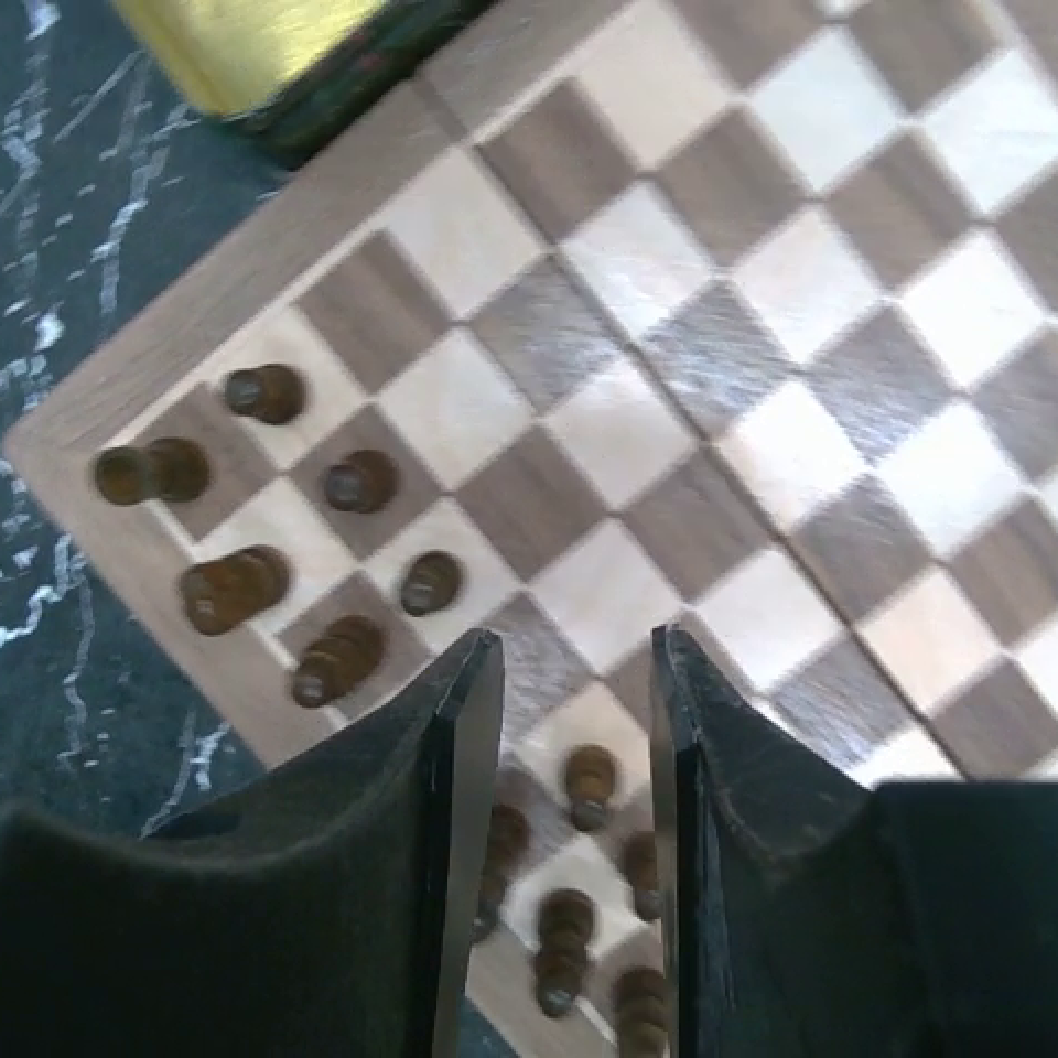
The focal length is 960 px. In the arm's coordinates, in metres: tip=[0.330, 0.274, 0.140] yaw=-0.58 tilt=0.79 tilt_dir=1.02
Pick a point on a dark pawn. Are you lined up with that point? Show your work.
Dark pawn: at (162, 472)
Going straight down, the gripper lands at: (597, 577)
Gap right in the image ~ -0.102 m
Gap up in the image ~ 0.028 m
Image right, in the arm's axes = (cos(yaw), sin(yaw)) = (cos(-0.58), sin(-0.58)) = (0.836, -0.548)
Image up, in the arm's axes = (-sin(yaw), cos(yaw)) = (0.548, 0.836)
Move = gap right * image right + gap up * image up = -0.102 * (0.836, -0.548) + 0.028 * (0.548, 0.836) = (-0.070, 0.079) m
Goal = tip + move = (0.330, 0.274) + (-0.070, 0.079) = (0.260, 0.353) m
Distance to move = sqrt((-0.070)**2 + 0.079**2) = 0.106 m
Lined up (within 0.02 m)? 0.106 >= 0.02, so no
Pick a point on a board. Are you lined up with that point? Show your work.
Board: at (810, 329)
Going straight down, the gripper lands at: (597, 577)
Gap right in the image ~ 0.054 m
Gap up in the image ~ 0.062 m
Image right, in the arm's axes = (cos(yaw), sin(yaw)) = (cos(-0.58), sin(-0.58)) = (0.836, -0.548)
Image up, in the arm's axes = (-sin(yaw), cos(yaw)) = (0.548, 0.836)
Move = gap right * image right + gap up * image up = 0.054 * (0.836, -0.548) + 0.062 * (0.548, 0.836) = (0.079, 0.022) m
Goal = tip + move = (0.330, 0.274) + (0.079, 0.022) = (0.409, 0.296) m
Distance to move = sqrt(0.079**2 + 0.022**2) = 0.082 m
Lined up (within 0.02 m)? 0.082 >= 0.02, so no
